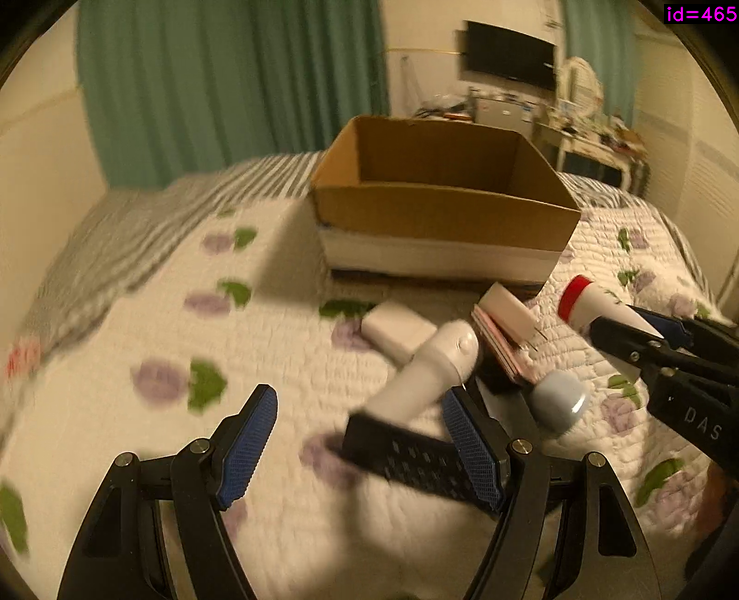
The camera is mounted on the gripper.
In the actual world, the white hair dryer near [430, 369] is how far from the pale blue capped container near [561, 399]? Around 4.2 inches
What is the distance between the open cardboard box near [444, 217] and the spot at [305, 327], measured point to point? Around 5.6 inches
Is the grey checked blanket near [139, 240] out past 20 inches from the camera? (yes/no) No
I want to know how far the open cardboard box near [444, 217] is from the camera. Around 7.6 inches
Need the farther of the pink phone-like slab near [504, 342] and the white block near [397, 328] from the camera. The white block
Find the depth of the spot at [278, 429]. Around 6.9 inches
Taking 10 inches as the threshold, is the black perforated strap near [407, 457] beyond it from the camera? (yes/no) No
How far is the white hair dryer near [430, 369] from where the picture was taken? Around 7.3 inches
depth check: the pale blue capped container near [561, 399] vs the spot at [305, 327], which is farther The spot at [305, 327]
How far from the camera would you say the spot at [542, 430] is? Around 6.6 inches
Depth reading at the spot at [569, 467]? Around 2.5 inches
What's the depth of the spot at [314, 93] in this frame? Around 65.3 inches
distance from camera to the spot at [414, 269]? Around 9.4 inches
